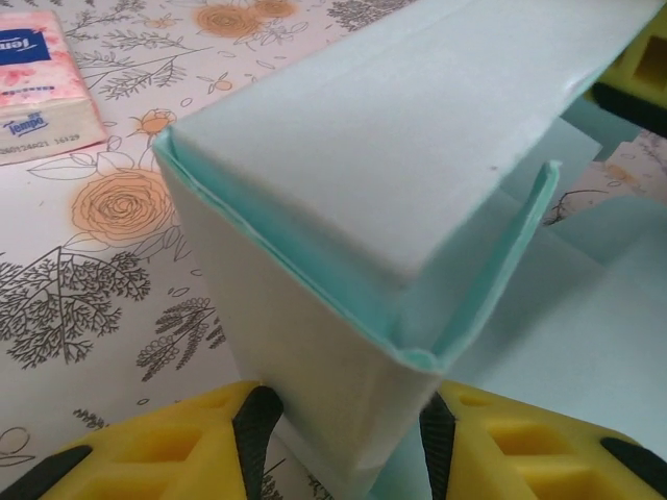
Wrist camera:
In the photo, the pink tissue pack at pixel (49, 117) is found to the left of the gripper.
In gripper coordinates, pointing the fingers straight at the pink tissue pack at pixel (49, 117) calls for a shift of 0.12 meters left and 0.05 meters up.
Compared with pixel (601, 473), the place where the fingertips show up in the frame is higher.
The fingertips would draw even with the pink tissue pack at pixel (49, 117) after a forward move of 0.10 meters.
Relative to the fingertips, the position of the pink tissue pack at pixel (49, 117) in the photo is higher.
